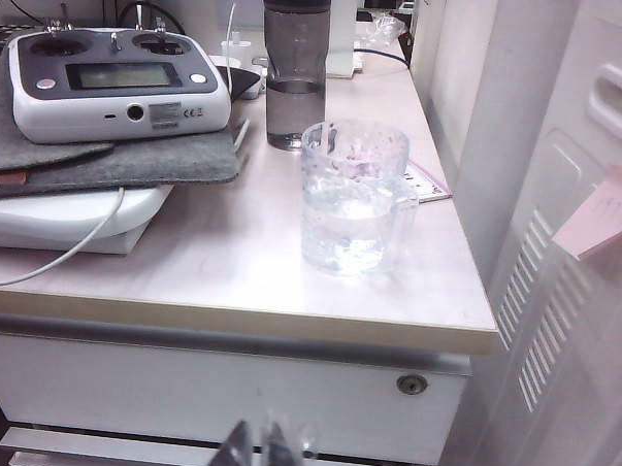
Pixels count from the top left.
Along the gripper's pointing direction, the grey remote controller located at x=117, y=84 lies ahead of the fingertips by 33 centimeters.
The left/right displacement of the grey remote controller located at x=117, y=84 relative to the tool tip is 14 centimeters to the left.
